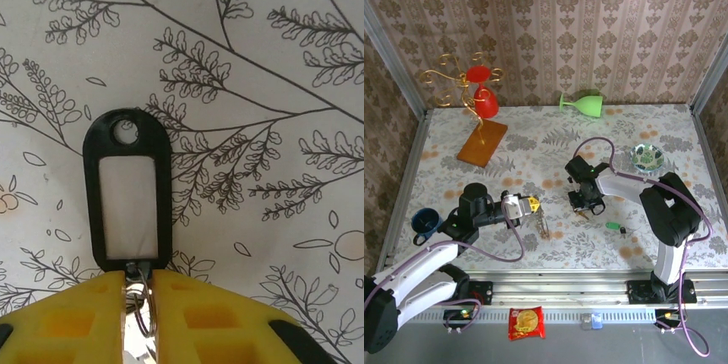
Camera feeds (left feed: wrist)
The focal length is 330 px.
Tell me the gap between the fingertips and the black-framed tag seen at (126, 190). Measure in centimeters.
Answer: My estimate: 2.8 cm.
